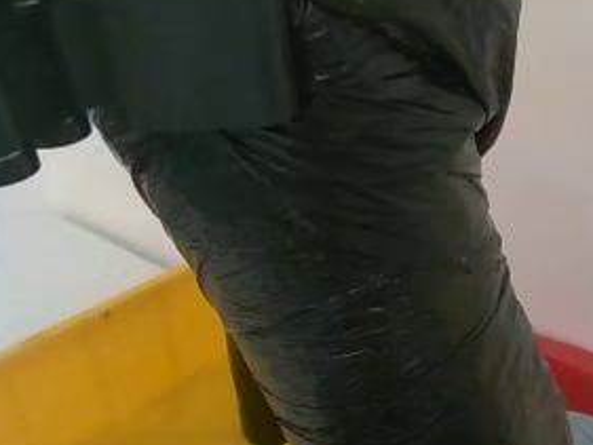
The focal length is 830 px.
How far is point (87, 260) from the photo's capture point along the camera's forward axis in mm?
642

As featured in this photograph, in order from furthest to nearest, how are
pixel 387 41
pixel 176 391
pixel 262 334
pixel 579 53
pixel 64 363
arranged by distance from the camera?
pixel 176 391, pixel 64 363, pixel 579 53, pixel 262 334, pixel 387 41

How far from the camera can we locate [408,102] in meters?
0.100

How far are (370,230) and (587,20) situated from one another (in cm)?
27.9

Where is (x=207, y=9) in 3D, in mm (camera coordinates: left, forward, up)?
(10, 103, 25)

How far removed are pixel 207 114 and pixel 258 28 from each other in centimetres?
1.4

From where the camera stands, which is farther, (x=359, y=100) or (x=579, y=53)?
(x=579, y=53)

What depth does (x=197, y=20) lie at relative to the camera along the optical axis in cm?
10.5

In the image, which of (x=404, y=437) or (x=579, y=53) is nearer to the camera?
(x=404, y=437)

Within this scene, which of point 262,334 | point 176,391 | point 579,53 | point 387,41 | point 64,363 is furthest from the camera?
point 176,391

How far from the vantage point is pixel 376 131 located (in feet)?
0.343

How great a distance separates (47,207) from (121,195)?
0.114 m

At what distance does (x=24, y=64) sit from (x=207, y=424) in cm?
39.0

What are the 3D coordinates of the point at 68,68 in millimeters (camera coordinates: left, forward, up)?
(25, 99, 17)

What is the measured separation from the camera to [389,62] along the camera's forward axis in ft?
0.335

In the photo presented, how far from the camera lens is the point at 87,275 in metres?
0.622

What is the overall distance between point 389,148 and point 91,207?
60.9 cm

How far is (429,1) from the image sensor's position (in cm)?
9.4

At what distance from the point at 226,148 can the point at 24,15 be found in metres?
0.031

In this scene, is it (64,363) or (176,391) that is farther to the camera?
(176,391)

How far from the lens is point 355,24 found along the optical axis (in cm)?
10.6

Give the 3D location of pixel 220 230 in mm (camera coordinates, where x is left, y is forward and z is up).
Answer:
(9, 109, -1)

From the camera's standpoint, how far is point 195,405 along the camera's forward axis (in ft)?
1.570
